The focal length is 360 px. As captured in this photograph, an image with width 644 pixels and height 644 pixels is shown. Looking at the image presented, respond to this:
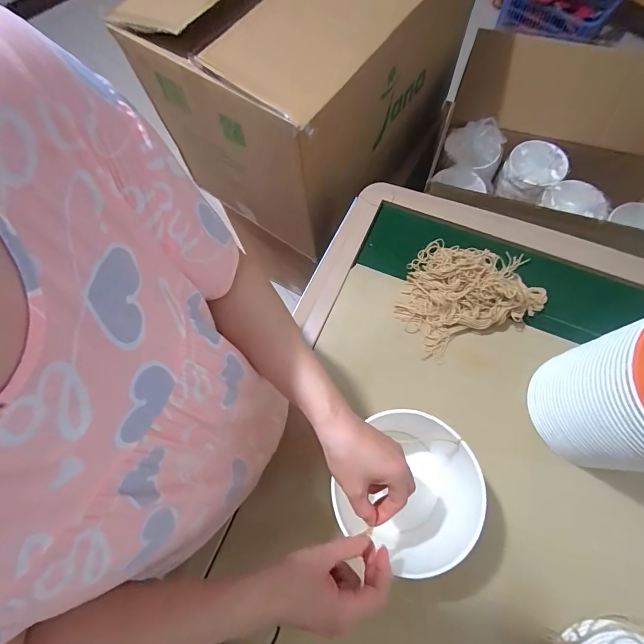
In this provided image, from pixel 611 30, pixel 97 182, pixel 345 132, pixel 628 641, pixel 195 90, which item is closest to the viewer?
pixel 97 182

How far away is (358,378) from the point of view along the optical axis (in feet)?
1.871

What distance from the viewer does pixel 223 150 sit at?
2.599ft

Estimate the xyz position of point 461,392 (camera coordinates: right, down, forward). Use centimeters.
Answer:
(21.3, 10.7, 55.2)

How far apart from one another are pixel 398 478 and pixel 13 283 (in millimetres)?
321

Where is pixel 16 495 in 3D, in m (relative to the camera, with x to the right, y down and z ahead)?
(-0.168, 0.095, 0.202)

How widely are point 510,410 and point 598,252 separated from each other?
0.322 meters

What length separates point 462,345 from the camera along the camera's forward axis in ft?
1.903

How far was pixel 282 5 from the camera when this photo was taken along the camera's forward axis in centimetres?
77.2

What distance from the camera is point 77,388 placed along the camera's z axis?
216mm

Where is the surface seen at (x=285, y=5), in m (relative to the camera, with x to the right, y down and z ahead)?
(-0.078, -0.677, 0.770)

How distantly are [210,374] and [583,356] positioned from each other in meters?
0.459

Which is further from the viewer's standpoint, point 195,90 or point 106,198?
point 195,90

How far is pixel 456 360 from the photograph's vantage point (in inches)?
22.52

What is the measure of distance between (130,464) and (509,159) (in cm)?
126.3

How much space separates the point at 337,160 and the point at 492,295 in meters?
0.574

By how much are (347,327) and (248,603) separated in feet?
1.259

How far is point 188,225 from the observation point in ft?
0.932

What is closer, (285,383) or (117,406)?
(117,406)

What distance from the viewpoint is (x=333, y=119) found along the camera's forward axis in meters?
0.837

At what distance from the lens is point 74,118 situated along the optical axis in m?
0.185

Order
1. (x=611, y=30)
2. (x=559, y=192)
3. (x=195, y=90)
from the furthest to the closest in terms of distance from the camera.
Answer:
1. (x=611, y=30)
2. (x=559, y=192)
3. (x=195, y=90)
